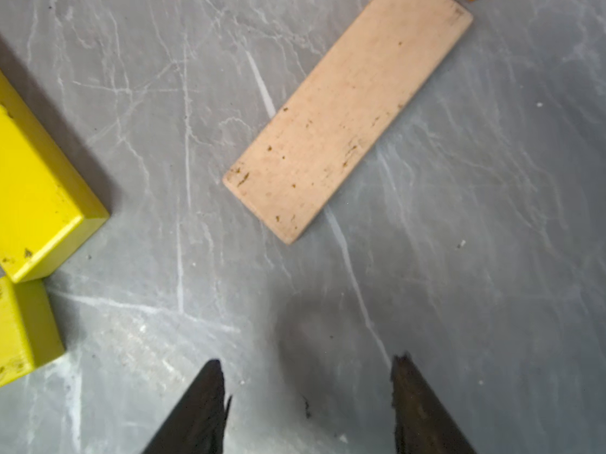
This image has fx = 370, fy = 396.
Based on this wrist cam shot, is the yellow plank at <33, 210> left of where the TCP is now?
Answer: Yes
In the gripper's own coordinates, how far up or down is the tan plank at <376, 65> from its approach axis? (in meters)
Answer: Up by 0.064 metres
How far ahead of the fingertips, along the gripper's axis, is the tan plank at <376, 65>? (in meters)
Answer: 0.058 metres
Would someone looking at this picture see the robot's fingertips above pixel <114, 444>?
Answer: Yes
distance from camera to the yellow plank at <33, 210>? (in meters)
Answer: 0.117 metres
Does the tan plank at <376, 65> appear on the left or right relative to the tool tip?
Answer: Right
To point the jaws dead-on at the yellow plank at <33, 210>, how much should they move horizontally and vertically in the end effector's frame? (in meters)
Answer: Left by 0.089 metres and up by 0.026 metres
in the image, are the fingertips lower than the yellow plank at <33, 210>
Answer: Yes
